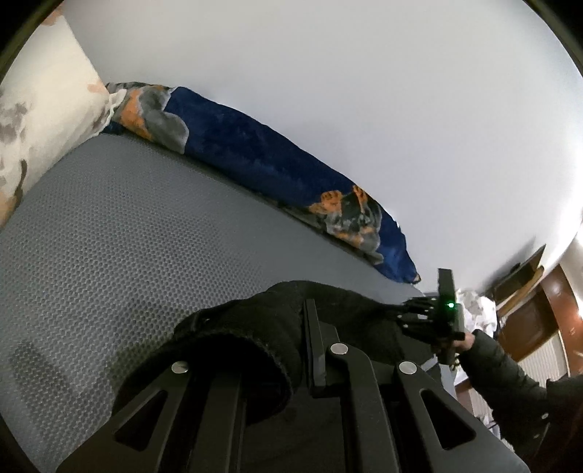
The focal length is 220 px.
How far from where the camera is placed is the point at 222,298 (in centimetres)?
23.8

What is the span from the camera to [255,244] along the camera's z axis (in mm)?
329

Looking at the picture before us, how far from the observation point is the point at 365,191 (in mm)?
538

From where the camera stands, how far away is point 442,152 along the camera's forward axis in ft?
1.518

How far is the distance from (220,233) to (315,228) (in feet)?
0.809

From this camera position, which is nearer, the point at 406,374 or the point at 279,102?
the point at 406,374

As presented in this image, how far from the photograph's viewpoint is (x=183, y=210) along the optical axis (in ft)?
0.875

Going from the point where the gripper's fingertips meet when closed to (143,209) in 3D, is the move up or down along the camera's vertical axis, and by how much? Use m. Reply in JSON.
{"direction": "up", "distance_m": 0.079}

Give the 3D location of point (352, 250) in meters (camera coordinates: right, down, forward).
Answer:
(0.154, 0.012, 0.562)

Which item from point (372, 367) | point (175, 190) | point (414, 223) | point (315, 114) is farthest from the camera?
point (414, 223)

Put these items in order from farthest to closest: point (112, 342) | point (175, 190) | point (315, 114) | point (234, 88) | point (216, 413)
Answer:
point (315, 114), point (234, 88), point (175, 190), point (112, 342), point (216, 413)

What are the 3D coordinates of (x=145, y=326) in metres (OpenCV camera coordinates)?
(-0.131, 0.073, 0.160)

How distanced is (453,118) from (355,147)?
0.950 feet

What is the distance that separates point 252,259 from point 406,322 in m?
0.298

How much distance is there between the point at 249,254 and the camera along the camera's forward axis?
12.15 inches

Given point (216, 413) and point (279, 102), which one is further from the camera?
point (279, 102)

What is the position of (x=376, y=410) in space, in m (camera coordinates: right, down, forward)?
(0.023, 0.046, 0.047)

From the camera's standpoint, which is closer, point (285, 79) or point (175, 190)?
point (175, 190)

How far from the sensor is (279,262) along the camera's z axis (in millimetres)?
343

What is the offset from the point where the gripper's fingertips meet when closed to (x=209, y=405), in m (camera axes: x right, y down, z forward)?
(-0.023, 0.011, -0.082)

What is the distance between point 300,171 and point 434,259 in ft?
2.554

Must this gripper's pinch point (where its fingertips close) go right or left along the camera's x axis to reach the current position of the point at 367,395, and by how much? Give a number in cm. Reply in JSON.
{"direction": "right", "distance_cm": 2.3}

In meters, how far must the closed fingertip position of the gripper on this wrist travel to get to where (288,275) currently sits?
0.208

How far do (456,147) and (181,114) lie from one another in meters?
0.645

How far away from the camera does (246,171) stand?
0.345 metres

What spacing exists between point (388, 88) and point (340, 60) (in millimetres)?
118

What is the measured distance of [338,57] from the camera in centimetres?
30.0
